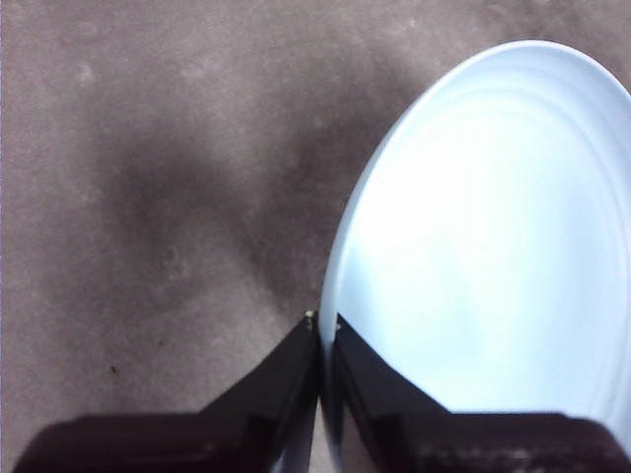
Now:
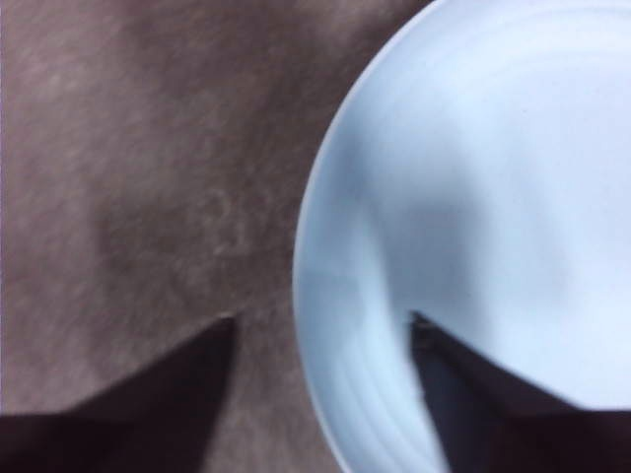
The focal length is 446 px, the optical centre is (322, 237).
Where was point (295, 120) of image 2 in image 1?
[211, 206]
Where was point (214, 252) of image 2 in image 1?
[169, 276]
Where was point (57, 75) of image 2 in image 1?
[79, 190]
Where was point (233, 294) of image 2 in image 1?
[181, 298]
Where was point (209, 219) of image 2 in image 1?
[166, 259]
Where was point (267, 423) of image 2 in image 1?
[203, 367]
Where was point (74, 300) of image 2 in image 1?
[88, 308]
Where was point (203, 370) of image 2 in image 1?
on the gripper
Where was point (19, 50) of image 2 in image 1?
[57, 178]
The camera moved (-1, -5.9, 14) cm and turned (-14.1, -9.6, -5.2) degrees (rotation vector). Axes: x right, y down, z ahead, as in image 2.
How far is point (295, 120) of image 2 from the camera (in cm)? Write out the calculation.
Match in image 1: (211, 206)
Lens distortion: small
Corrected for the turn = (211, 206) rotated by (14.1, 9.6, 5.2) degrees = (293, 87)
Parallax in y = 87 - 120 = -33 px
Pixels from centre = 87 - 237 = -150 px
Depth = (focal length * move down - pixels from centre * move ahead) / parallax = (446 * (-5.9) - (-150) * 14) / (-33) = (-2631.4 - (-2100)) / (-33) = -531.4 / (-33) = 16.1 cm
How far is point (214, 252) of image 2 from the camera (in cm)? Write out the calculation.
Match in image 1: (169, 276)
Lens distortion: small
Corrected for the turn = (169, 276) rotated by (14.1, 9.6, 5.2) degrees = (250, 156)
Parallax in y = 156 - 252 = -96 px
Pixels from centre = 156 - 237 = -81 px
Depth = (focal length * move down - pixels from centre * move ahead) / parallax = (446 * (-5.9) - (-81) * 14) / (-96) = (-2631.4 - (-1134)) / (-96) = -1497.4 / (-96) = 15.6 cm
